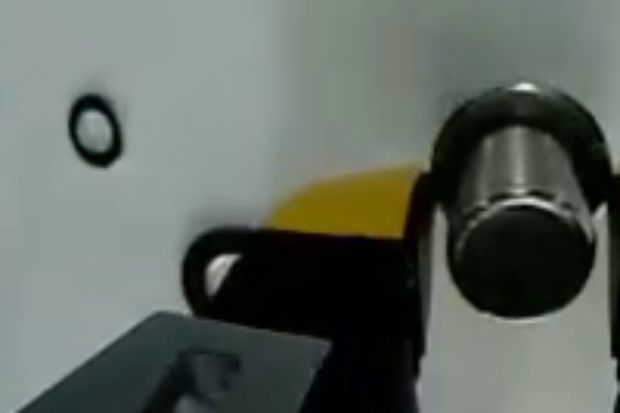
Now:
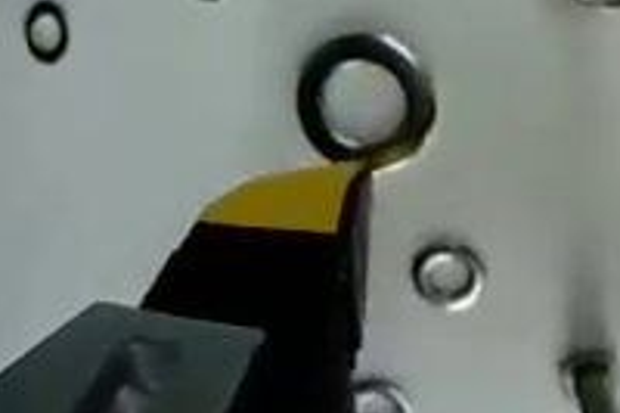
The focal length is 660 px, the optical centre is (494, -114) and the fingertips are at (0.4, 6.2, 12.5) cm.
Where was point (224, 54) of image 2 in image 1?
[122, 216]
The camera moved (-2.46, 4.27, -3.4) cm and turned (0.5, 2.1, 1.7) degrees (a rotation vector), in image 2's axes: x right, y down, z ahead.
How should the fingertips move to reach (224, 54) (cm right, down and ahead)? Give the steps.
Match in image 1: (122, 216)
Lens distortion: too large to triangulate
Depth: about 16.1 cm
Right of the camera: about -7.2 cm
Down from the camera: about 4.5 cm
Offset = (right, down, depth) - fingertips = (-7.2, 4.5, 16.1) - (0.4, 6.2, 12.5) = (-7.6, -1.7, 3.6) cm
Between the fingers? no
